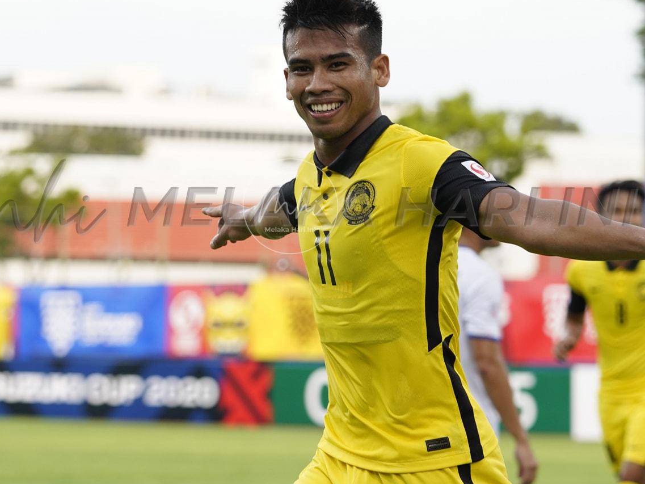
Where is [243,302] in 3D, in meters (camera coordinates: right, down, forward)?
(-1.54, 1.18, 30.77)

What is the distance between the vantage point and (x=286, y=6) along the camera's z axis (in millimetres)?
4837

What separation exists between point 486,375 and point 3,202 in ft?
8.69

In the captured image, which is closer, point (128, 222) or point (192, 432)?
point (128, 222)

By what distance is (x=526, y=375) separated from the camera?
23.1 meters

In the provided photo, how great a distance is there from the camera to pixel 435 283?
4741mm

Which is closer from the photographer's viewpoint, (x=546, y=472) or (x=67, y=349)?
(x=546, y=472)

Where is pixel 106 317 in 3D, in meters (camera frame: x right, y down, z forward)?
(-4.44, 1.55, 32.33)

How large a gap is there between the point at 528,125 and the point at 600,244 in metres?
57.2

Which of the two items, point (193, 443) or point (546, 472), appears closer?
point (546, 472)

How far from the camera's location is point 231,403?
84.4ft

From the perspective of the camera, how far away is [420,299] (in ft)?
15.6

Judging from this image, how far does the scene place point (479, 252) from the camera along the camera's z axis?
9418mm

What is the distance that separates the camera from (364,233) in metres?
4.74

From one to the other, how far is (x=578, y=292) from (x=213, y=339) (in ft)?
70.2

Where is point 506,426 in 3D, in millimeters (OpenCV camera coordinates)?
(897, 897, 7725)

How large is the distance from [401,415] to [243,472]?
12.5 m

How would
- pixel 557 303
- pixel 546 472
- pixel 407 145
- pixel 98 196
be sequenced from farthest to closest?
pixel 98 196 → pixel 557 303 → pixel 546 472 → pixel 407 145

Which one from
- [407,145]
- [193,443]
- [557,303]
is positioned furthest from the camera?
[557,303]

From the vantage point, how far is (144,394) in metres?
26.5

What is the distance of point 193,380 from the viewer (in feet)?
85.5

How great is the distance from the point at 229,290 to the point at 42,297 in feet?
13.9

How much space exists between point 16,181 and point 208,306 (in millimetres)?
21461
